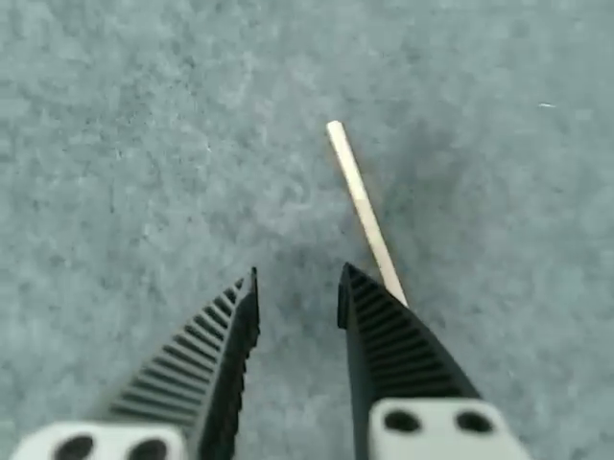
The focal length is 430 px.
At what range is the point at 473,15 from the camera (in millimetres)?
200

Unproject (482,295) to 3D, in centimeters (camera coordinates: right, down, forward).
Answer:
(8.2, 3.0, 20.1)

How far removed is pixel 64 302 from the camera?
154 millimetres

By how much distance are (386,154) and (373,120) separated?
0.051 ft

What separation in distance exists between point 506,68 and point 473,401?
0.177 metres

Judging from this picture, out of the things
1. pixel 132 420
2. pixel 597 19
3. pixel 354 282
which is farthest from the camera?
pixel 597 19

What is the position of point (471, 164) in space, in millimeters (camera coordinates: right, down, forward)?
(76, -31, 199)

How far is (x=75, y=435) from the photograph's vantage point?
0.230 ft

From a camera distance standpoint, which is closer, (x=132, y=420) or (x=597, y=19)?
(x=132, y=420)

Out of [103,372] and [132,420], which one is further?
[103,372]

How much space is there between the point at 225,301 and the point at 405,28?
148 mm

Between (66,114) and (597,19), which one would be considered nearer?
(66,114)

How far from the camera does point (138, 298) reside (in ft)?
0.528

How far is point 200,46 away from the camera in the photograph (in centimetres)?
16.7

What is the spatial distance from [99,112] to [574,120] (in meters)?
0.217

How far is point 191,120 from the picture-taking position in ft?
0.544

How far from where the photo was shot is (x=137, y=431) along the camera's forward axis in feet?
0.233

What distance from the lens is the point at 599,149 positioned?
22.1 cm

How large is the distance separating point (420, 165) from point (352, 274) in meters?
0.086

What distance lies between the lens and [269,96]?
0.570 feet

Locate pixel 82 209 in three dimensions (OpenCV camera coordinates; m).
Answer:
(-0.080, -0.008, 0.156)

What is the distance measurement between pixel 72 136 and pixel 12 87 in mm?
25

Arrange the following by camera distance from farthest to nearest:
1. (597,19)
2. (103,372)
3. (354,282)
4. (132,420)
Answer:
(597,19)
(103,372)
(354,282)
(132,420)
